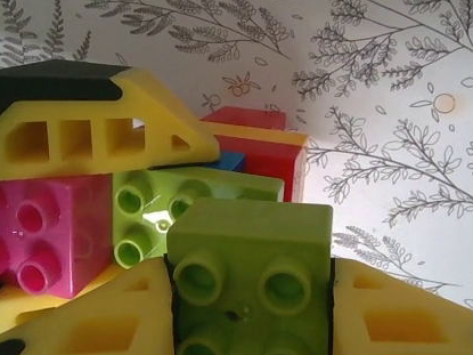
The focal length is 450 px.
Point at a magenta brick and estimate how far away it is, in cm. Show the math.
Location: (41, 231)
Edge pixels: (36, 179), (38, 293)
Span in the image = sqrt((38 - 36)**2 + (293 - 179)**2) = 114 px
Real span ~ 2.9 cm
Distance = focal length * real span / span in the image = 450 * 2.9 / 114 = 11.4 cm
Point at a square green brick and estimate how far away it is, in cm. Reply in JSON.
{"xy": [251, 259], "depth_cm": 8.3}
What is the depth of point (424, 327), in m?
0.072
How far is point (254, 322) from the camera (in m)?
0.085
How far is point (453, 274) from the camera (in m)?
0.213
